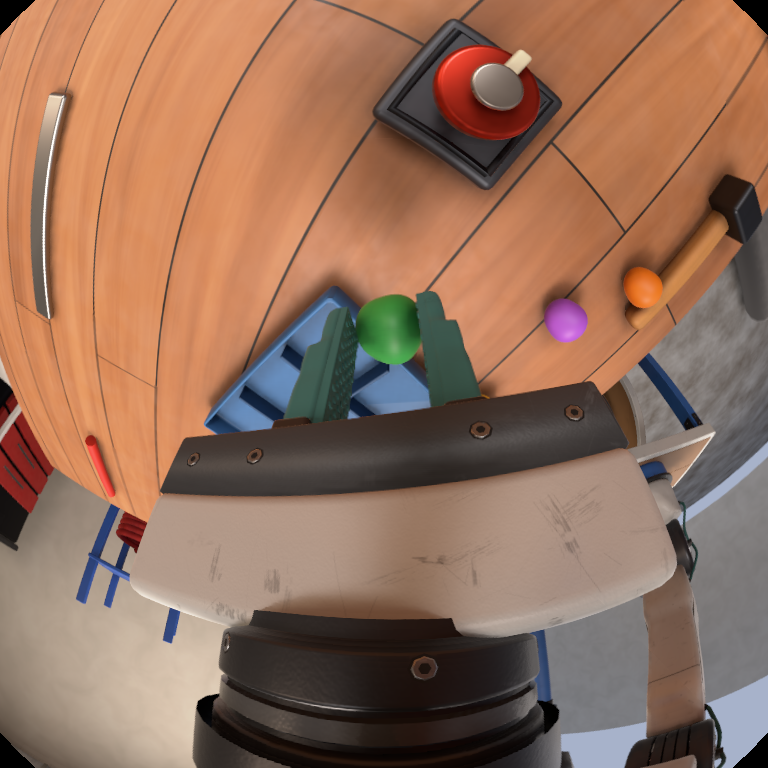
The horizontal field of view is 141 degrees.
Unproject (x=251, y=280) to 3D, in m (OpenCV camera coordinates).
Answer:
(-0.106, -0.083, 0.225)

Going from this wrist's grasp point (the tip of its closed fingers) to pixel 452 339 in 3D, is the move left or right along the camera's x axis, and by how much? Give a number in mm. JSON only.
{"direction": "right", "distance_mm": 23}

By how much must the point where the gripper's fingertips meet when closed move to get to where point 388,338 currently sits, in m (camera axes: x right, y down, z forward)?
(0.001, 0.012, -0.009)

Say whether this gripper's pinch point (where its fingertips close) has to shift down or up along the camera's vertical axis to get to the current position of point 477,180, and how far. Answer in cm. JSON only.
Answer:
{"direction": "up", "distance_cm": 9.3}

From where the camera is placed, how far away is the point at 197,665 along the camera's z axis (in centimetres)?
163.0

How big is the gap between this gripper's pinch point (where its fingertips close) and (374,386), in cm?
14.8

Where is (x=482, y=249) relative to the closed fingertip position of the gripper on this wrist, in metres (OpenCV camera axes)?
(0.071, -0.066, 0.058)

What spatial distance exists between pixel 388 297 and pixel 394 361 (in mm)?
31

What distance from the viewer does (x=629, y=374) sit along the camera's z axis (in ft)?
4.462

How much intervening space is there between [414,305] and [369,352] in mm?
32

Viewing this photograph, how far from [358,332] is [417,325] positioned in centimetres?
2.9

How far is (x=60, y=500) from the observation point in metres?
1.728

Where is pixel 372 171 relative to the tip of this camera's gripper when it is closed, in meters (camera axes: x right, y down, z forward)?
(-0.008, -0.107, 0.024)

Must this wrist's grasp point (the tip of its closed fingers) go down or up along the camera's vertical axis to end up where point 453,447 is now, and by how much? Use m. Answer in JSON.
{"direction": "down", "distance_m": 0.045}

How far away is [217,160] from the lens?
159 mm

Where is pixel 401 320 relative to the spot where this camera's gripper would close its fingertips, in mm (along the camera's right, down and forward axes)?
(7, 4, -11)

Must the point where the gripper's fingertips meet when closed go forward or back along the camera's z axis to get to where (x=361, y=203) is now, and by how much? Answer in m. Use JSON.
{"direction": "forward", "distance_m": 0.039}

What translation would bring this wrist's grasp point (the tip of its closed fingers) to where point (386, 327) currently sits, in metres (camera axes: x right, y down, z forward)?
(0.000, 0.007, -0.011)

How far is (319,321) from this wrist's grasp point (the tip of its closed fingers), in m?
0.113

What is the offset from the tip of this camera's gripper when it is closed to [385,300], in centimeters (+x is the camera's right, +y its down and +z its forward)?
(0.0, -0.6, -0.7)
